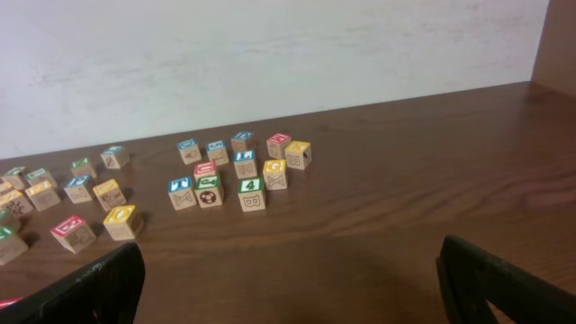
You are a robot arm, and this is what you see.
How far is the white wall at (269, 54) from where the picture was taken? A rough figure will do. Tell me briefly. Answer: Approximately 561 millimeters.
How far back from the lens is the spot at pixel (170, 170)? A rough figure will do. Tell me briefly. Answer: Its depth is about 492 millimeters.
What's the camera's distance to the spot at pixel (436, 294)? A rough figure will do. Tell me briefly. Answer: I'd say 251 millimeters.
quick check: the spot at pixel (382, 144) or the spot at pixel (471, 20) closer to cam? Tell me briefly. Answer: The spot at pixel (382, 144), I think.
Identify whichever of the spot at pixel (228, 302) and the spot at pixel (167, 223) lies farther from the camera. Tell me briefly. Answer: The spot at pixel (167, 223) is more distant.
